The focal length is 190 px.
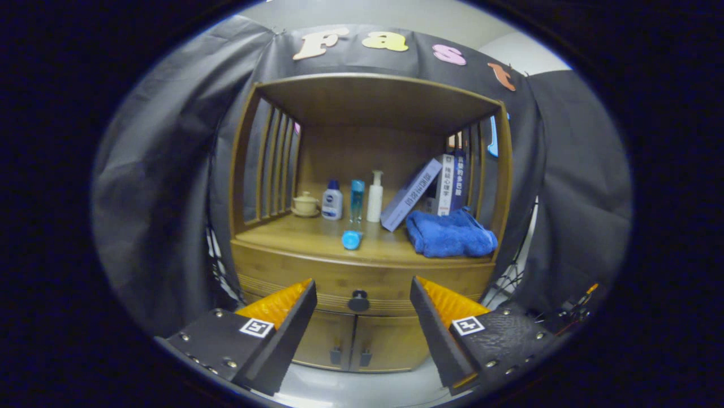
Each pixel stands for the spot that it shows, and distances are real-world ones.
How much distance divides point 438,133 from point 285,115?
0.502m

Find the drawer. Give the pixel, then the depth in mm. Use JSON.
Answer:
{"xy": [362, 286], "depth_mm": 290}

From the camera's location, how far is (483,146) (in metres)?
0.360

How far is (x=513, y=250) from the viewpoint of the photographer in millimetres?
754

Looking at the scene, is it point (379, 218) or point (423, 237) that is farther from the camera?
point (379, 218)

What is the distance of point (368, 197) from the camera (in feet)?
1.927

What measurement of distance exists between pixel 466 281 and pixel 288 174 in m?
0.574

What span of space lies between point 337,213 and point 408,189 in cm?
22.2

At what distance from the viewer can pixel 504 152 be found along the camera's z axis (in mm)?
275

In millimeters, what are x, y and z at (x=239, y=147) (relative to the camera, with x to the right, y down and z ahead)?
(-248, -144, 278)

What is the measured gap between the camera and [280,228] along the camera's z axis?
16.12 inches

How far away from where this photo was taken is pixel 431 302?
10.2 cm

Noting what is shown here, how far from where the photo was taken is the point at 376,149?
0.603 metres

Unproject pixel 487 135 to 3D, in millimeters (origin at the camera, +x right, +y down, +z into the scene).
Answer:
(515, -371, 607)

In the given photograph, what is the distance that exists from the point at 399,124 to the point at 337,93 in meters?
0.261

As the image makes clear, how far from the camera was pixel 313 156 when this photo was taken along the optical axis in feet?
1.988

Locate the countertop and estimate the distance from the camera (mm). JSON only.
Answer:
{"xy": [317, 241], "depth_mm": 359}

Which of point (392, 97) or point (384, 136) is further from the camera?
point (384, 136)

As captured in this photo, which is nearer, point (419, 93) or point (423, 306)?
point (423, 306)
